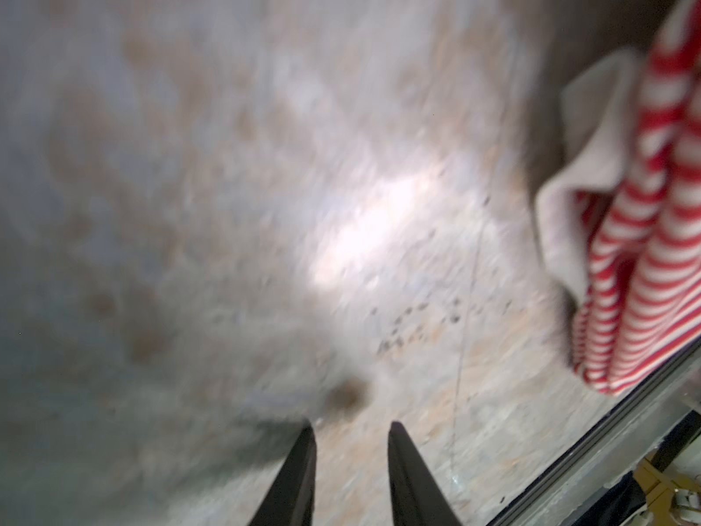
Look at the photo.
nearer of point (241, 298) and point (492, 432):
Point (241, 298)
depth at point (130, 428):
68 mm
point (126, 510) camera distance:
78 mm
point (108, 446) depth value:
68 mm
